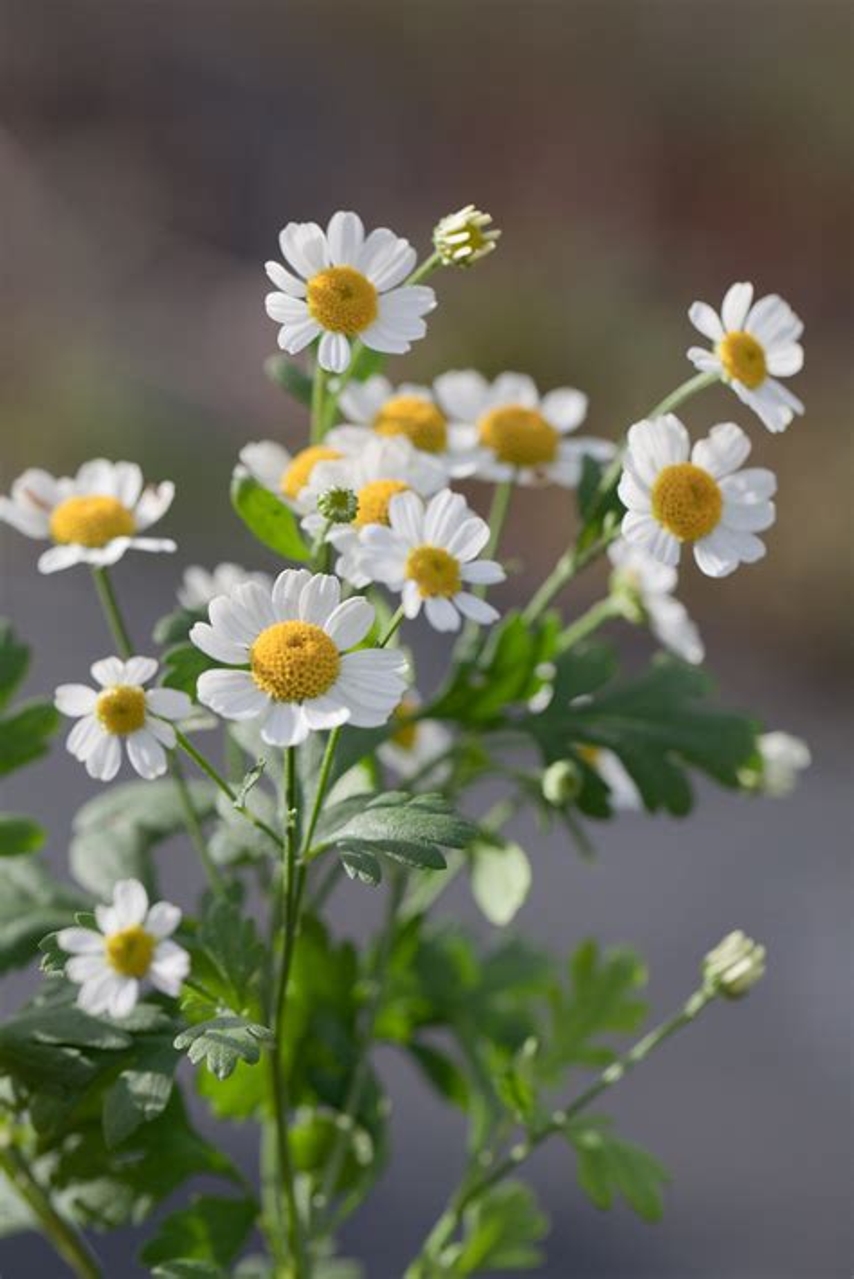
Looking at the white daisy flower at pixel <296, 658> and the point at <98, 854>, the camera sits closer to the white daisy flower at pixel <296, 658>.
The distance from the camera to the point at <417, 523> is 9 inches.
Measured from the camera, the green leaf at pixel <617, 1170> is 11 inches away.
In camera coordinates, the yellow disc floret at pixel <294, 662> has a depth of 9 inches.
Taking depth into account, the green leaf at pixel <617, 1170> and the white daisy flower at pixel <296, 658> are 3 inches apart.
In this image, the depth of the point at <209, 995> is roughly 9 inches.
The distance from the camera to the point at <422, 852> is 9 inches.
